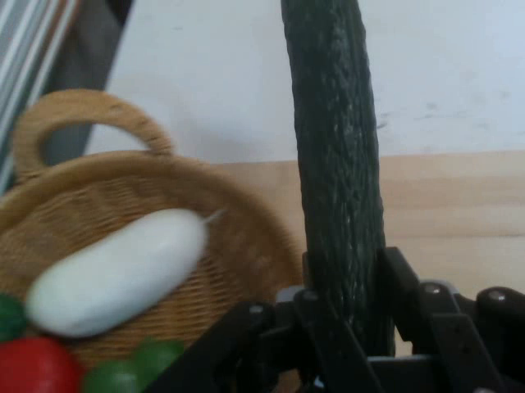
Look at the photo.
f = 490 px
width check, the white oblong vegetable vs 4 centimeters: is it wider Yep.
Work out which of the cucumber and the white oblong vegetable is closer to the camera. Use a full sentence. Of the cucumber and the white oblong vegetable, the lower depth value goes to the cucumber.
